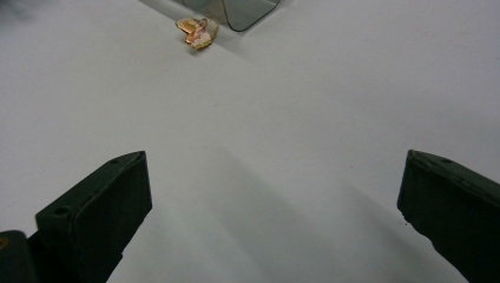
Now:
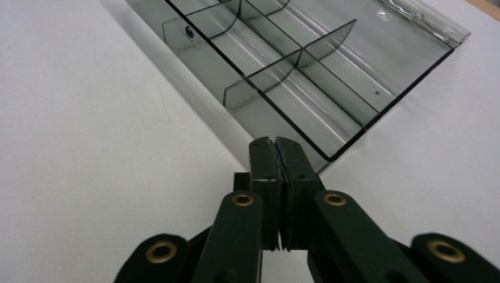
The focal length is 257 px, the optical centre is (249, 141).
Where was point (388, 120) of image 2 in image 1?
out of view
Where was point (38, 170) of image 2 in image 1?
[89, 64]
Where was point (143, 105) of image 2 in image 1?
[142, 25]
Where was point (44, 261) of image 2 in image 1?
[94, 94]
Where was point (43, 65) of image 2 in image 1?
[87, 24]
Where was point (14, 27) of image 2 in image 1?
[73, 13]
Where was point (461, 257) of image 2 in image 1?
on the gripper
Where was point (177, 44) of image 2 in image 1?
out of view
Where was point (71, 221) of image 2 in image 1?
[106, 78]
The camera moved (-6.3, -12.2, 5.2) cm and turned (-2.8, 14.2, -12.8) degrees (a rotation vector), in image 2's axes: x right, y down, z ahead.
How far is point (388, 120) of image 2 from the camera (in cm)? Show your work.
Same point in image 1: out of view, so can't triangulate
Estimated depth: about 17.4 cm
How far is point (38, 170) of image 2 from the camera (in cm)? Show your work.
Same point in image 1: (89, 64)
Lens distortion: small
With the camera's turn undone = (89, 64) rotated by (2.8, -14.2, 12.8) degrees = (8, -18)
Disparity in y = -18 - 170 = -188 px
Pixels from centre = -18 - 141 = -159 px
Depth = (focal length * move down - pixels from centre * move ahead) / disparity = (257 * (-12.2) - (-159) * 5.2) / (-188) = (-3135.4 - (-826.8)) / (-188) = -2308.6 / (-188) = 12.3 cm
